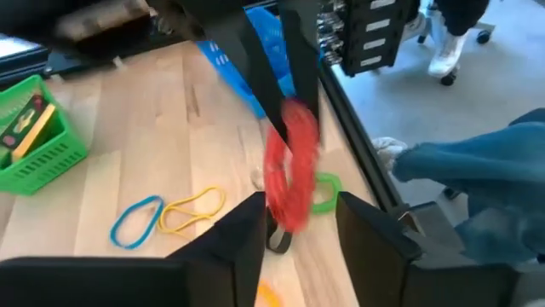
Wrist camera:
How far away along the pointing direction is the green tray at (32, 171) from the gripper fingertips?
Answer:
Approximately 20.8 centimeters
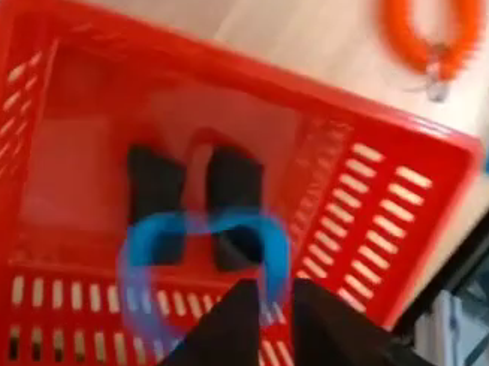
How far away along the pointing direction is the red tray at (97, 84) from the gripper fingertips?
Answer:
Approximately 7.2 centimeters
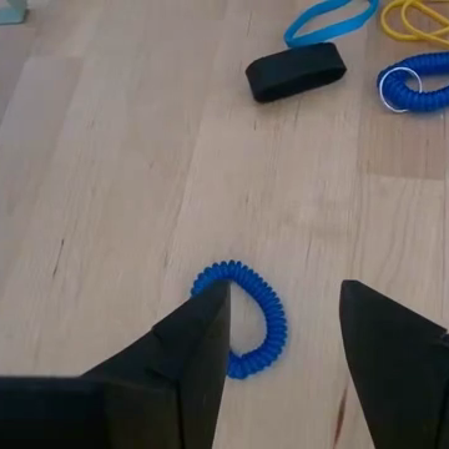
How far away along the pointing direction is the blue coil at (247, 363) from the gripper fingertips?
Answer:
Approximately 6.2 centimeters
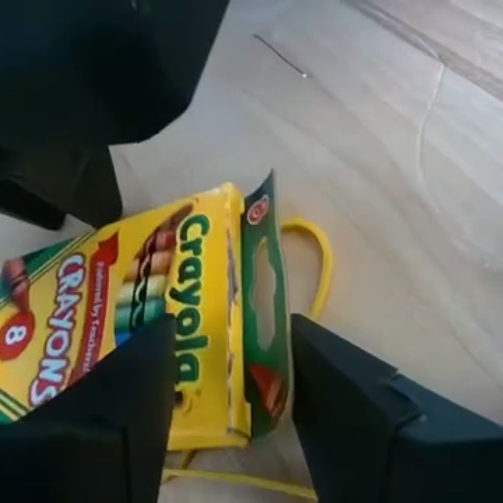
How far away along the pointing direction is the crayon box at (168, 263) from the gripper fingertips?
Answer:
Approximately 1.9 centimeters
